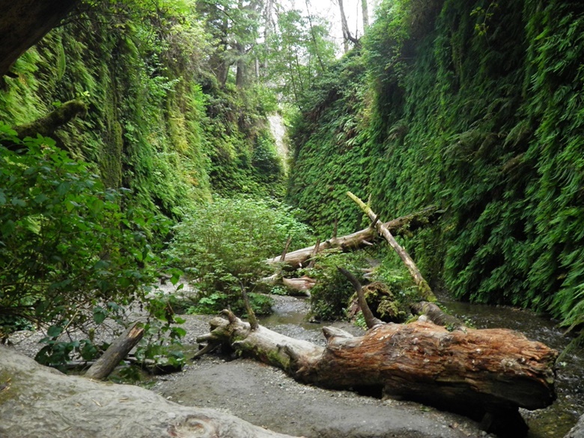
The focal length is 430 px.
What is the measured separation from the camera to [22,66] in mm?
6283

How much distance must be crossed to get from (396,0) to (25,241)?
12.4 meters

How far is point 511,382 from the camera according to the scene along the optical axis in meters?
2.73

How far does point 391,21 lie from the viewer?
13296mm

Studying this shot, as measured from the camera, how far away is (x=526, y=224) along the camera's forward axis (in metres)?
6.23

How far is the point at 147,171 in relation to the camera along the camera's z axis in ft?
39.1

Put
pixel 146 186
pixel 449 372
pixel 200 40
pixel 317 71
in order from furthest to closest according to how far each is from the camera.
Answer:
pixel 317 71, pixel 200 40, pixel 146 186, pixel 449 372

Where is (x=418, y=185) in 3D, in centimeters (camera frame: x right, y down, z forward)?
(321, -85, 1064)

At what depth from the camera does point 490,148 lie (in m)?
7.58

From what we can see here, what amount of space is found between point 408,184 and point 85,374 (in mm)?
9413

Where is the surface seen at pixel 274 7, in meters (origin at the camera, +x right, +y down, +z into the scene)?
(-1.17, -14.57, 29.72)

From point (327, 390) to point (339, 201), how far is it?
40.3 feet

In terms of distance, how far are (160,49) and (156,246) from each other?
9.85 m

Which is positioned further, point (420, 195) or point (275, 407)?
point (420, 195)

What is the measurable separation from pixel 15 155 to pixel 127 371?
1.70 m

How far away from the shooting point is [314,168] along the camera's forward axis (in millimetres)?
18598

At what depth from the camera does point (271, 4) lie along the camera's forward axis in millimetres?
30359

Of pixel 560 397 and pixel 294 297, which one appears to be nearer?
pixel 560 397

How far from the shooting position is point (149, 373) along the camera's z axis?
447cm

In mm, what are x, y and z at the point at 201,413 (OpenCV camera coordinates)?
(-415, 902, 2016)

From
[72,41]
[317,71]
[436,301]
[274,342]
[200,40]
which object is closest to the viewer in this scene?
[274,342]

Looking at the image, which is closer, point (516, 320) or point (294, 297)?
point (516, 320)

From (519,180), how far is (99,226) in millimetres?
6209
